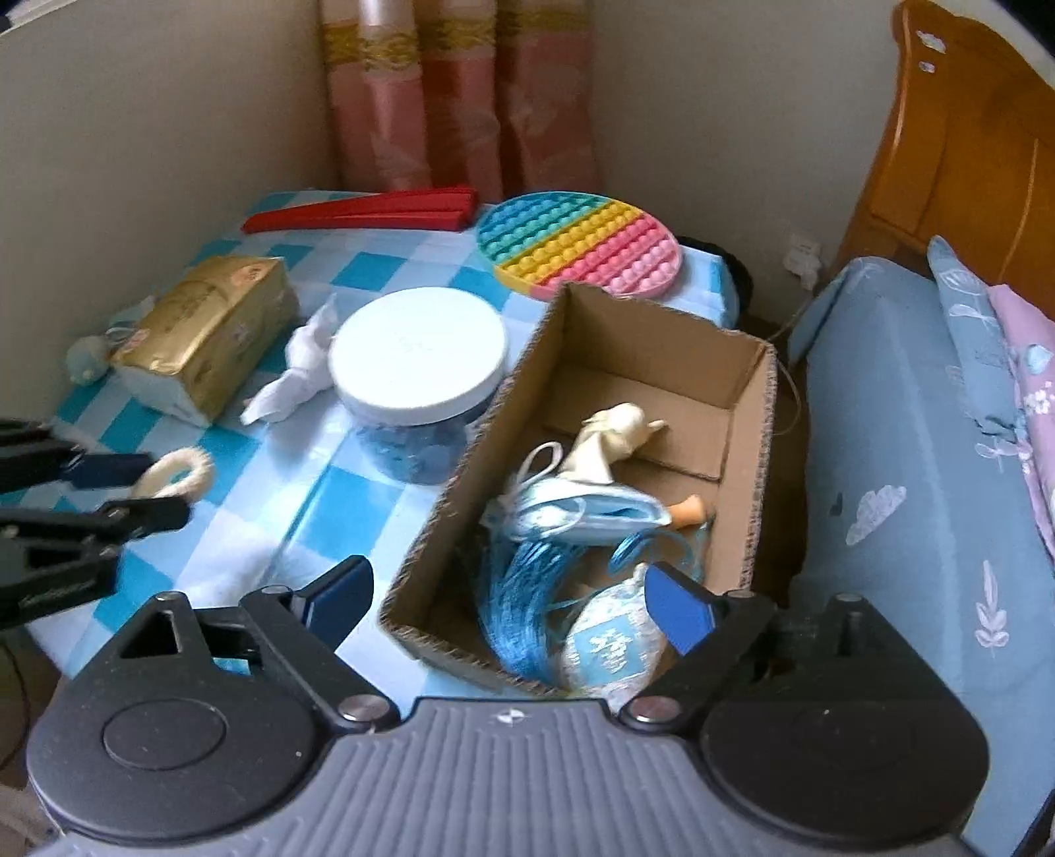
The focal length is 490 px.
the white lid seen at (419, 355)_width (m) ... 0.10
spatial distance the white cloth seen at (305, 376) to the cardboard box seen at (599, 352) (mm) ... 204
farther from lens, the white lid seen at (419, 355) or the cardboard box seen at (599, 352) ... cardboard box
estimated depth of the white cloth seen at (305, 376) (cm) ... 32
